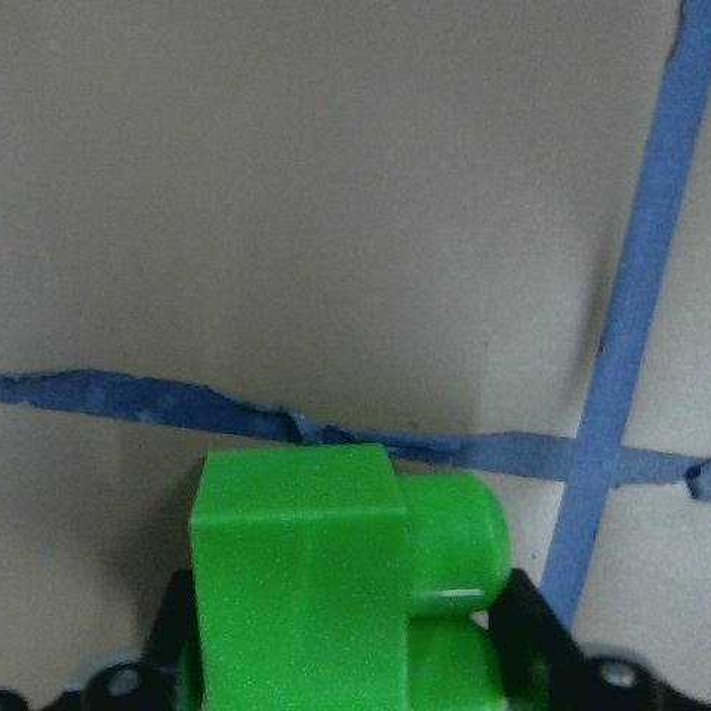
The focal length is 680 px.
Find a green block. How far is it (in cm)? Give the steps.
Location: (344, 571)
Edge pixels: (196, 577), (505, 577)
Size in the image = 505 - 196 = 309 px
True size ≈ 5.7 cm
Depth = focal length * true size / size in the image = 680 * 5.7 / 309 = 12.5 cm
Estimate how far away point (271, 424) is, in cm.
14.5
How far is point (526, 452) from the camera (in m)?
0.15
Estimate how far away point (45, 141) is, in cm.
13.2
